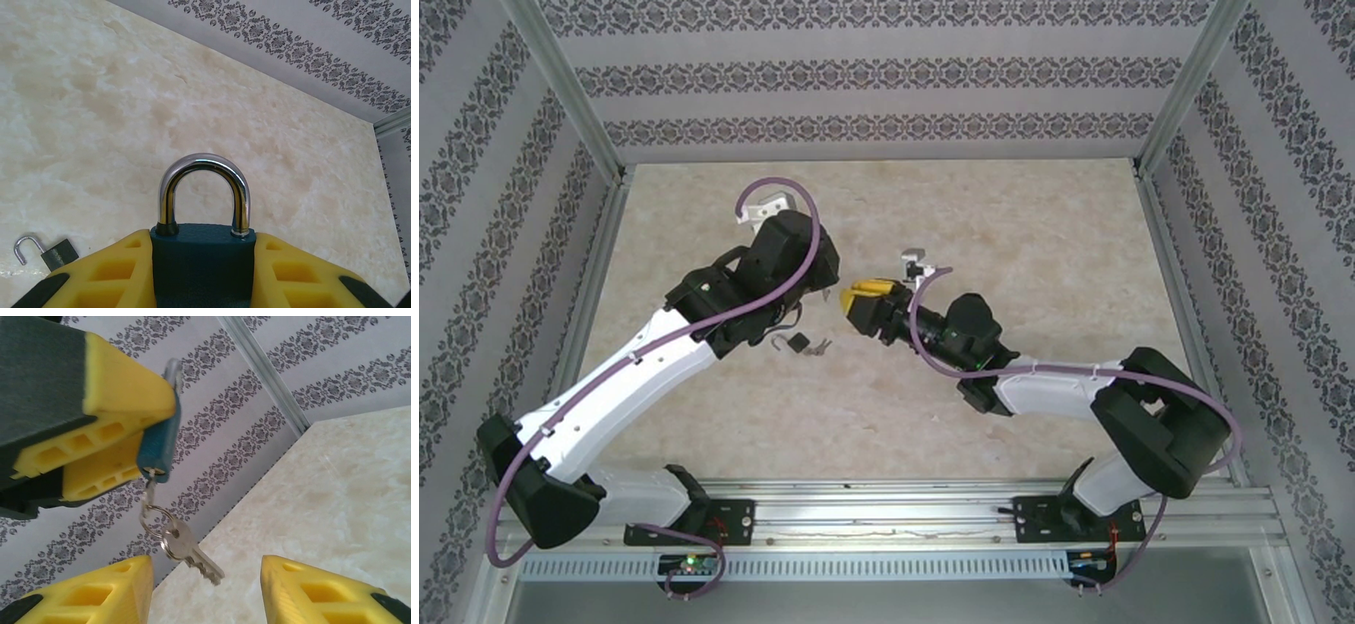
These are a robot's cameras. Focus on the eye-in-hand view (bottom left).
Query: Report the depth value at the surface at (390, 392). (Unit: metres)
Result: The depth is 0.530 metres.
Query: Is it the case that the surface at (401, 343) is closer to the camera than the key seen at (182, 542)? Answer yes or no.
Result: no
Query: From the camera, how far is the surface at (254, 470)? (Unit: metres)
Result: About 0.762 metres from the camera.
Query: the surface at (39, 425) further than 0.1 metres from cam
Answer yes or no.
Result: no
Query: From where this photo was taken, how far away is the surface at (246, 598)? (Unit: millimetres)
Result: Close to 391 millimetres.
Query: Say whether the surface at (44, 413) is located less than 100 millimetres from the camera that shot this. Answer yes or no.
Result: yes
